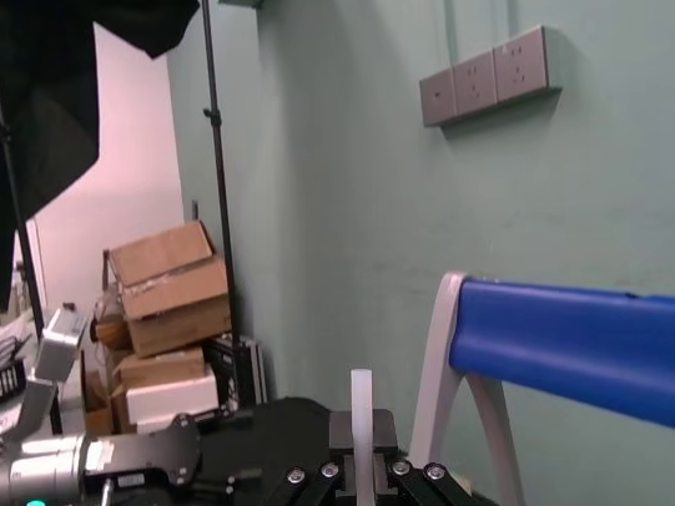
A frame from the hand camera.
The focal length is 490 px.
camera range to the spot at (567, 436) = 0.768 m
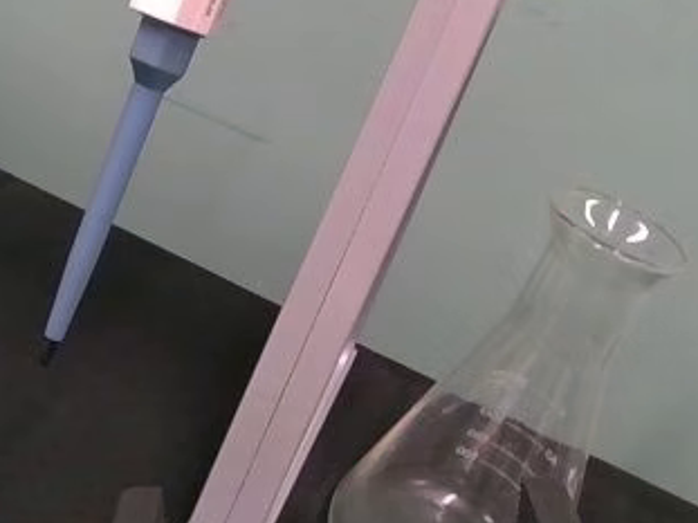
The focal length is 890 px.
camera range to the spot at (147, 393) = 0.359 m
